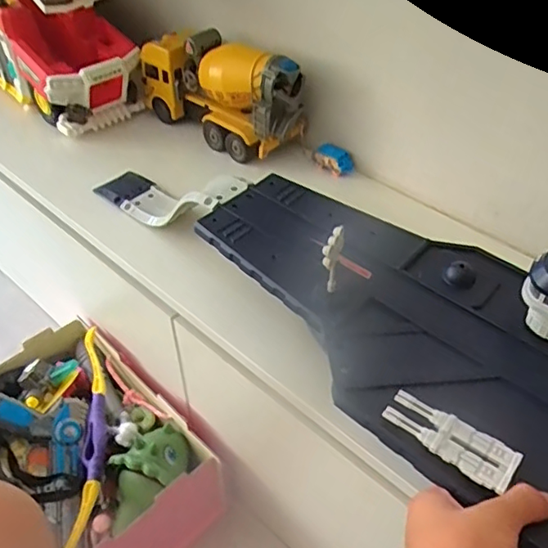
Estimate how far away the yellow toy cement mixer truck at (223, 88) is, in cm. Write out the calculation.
Endpoints: (140, 60), (307, 124)
True size ≈ 25.3 cm
Size in pixels = √((307 - 140)² + (124 - 60)²) = 179 px
Focal length ≈ 570 px
Depth = focal length × true size / size in pixels = 570 × 25.3 / 179 = 80.6 cm
